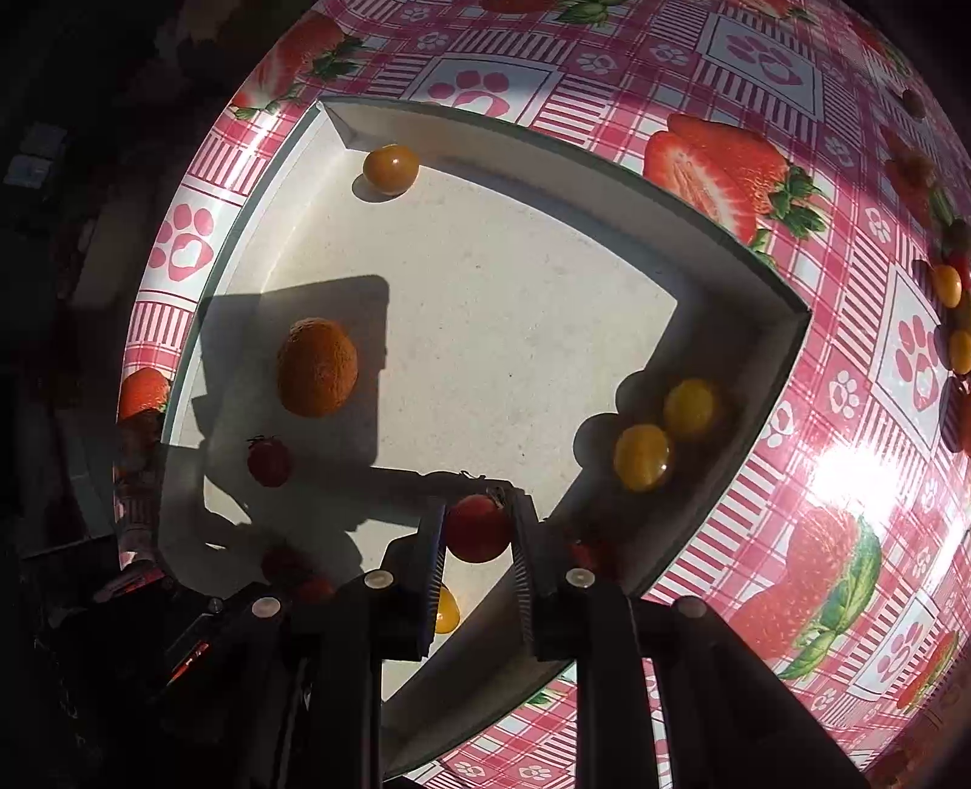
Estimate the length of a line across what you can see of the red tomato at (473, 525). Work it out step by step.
True size: about 2.1 cm
Edge pixels: (457, 503), (497, 556)
Size in pixels = sqrt((497 - 457)^2 + (556 - 503)^2) = 66 px
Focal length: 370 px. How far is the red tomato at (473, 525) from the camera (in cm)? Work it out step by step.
Depth = focal length * true size / size in pixels = 370 * 2.1 / 66 = 11.8 cm
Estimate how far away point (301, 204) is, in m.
0.152
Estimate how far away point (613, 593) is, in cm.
7.0
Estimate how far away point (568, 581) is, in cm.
7.5
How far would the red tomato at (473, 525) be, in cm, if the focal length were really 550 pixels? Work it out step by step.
Depth = focal length * true size / size in pixels = 550 * 2.1 / 66 = 17.5 cm
